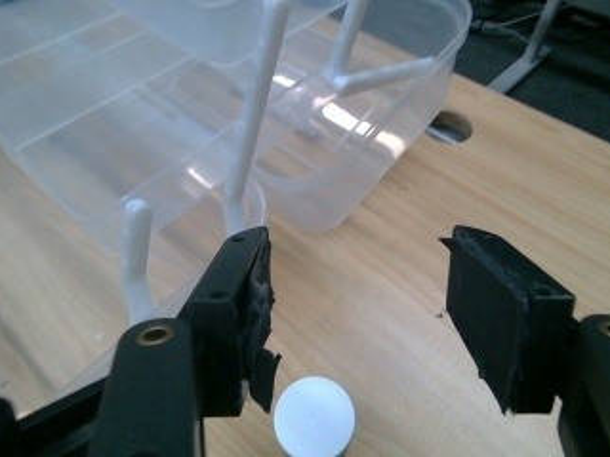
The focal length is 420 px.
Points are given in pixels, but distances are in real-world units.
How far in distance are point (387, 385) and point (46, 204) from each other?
0.311 metres

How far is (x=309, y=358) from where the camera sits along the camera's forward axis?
10.79 inches

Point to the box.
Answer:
(111,105)

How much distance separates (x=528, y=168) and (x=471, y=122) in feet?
0.244

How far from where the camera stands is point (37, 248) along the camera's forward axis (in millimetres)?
332

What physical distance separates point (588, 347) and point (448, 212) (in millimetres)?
295

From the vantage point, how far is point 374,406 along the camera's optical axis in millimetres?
255

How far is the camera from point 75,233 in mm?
339

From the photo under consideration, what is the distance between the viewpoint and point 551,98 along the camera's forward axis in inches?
56.75

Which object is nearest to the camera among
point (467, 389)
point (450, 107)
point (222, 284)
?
point (222, 284)

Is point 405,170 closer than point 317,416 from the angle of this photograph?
No

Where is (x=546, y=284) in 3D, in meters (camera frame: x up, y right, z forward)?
(-0.010, 0.042, 0.069)

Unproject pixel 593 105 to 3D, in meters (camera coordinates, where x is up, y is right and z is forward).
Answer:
(0.437, 1.027, 1.412)

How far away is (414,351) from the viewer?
0.904 ft

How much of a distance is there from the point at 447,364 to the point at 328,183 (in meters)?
0.144

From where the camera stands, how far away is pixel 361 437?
0.246 metres

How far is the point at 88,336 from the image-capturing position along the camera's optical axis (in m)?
0.287

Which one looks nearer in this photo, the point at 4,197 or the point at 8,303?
the point at 8,303
